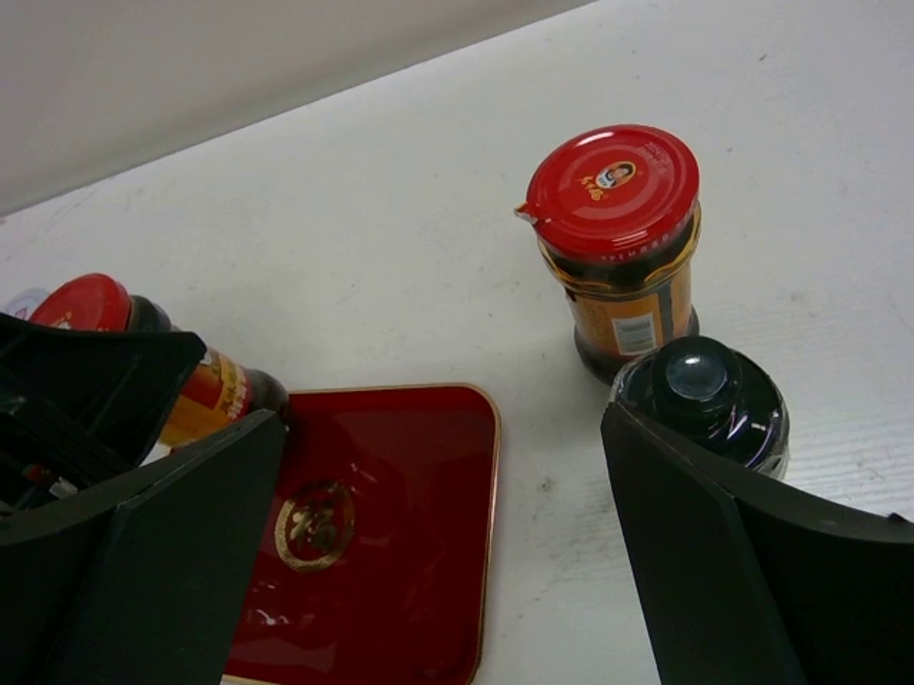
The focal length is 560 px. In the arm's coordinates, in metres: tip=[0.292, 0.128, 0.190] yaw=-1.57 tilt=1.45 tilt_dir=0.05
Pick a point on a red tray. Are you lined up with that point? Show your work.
Red tray: at (366, 591)
Going straight down, the gripper lands at: (572, 555)
Offset right in the picture ≈ -0.115 m
Offset up in the picture ≈ -0.011 m
Picture right, in the arm's axes = (cos(yaw), sin(yaw)) = (cos(-1.57), sin(-1.57)) = (0.001, -1.000)
Picture up, in the arm's axes = (-sin(yaw), cos(yaw)) = (1.000, 0.001)
Move = offset right × picture right + offset up × picture up = -0.115 × (0.001, -1.000) + (-0.011) × (1.000, 0.001) = (-0.011, 0.115) m
Goal = tip + move = (0.292, 0.128) + (-0.011, 0.115) = (0.281, 0.243) m
Distance to move = √((-0.011)² + 0.115²) = 0.116 m
Lined up (within 0.02 m)? 0.116 ≥ 0.02, so no
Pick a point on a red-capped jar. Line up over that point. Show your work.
Red-capped jar: at (614, 213)
Going straight down, the gripper lands at: (572, 555)
Offset right in the picture ≈ 0.054 m
Offset up in the picture ≈ 0.090 m
Picture right, in the arm's axes = (cos(yaw), sin(yaw)) = (cos(-1.57), sin(-1.57)) = (0.001, -1.000)
Picture up, in the arm's axes = (-sin(yaw), cos(yaw)) = (1.000, 0.001)
Move = offset right × picture right + offset up × picture up = 0.054 × (0.001, -1.000) + 0.090 × (1.000, 0.001) = (0.090, -0.054) m
Goal = tip + move = (0.292, 0.128) + (0.090, -0.054) = (0.382, 0.074) m
Distance to move = √(0.090² + (-0.054)²) = 0.105 m
Lined up to begin with (within 0.02 m)? 0.105 ≥ 0.02, so no
